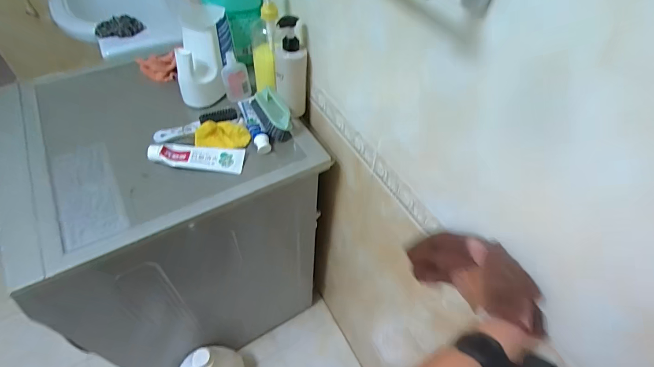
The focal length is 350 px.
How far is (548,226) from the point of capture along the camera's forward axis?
0.444 m

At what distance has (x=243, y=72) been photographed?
2.762 feet

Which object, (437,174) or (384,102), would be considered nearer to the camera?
(437,174)

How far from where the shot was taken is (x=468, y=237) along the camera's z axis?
0.473 metres

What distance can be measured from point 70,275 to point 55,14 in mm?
1036

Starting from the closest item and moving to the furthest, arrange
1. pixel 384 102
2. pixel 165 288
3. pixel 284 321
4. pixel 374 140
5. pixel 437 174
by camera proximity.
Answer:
1. pixel 437 174
2. pixel 384 102
3. pixel 374 140
4. pixel 165 288
5. pixel 284 321

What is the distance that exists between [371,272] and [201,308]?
0.489 metres

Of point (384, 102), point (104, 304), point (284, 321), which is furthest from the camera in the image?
point (284, 321)

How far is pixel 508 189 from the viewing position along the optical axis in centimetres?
45.5

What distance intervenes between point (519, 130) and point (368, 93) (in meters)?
0.258

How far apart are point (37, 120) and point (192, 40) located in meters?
0.391

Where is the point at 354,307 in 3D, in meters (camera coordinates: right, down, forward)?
(0.093, 0.411, 1.163)

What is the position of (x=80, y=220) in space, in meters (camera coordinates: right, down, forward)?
(-0.442, 0.067, 0.629)

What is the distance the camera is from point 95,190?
68.0 cm

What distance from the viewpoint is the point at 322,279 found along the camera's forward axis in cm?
136.2

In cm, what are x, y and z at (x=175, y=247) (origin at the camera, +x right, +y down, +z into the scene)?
(-33.5, 14.1, 77.4)

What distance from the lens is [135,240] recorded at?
0.600 m

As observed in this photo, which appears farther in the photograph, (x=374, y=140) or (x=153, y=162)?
(x=153, y=162)

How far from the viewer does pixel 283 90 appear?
2.600 ft

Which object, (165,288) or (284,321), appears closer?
(165,288)

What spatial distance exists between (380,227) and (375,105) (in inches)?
10.15

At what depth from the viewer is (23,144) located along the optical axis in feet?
2.417

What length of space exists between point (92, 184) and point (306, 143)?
438 mm
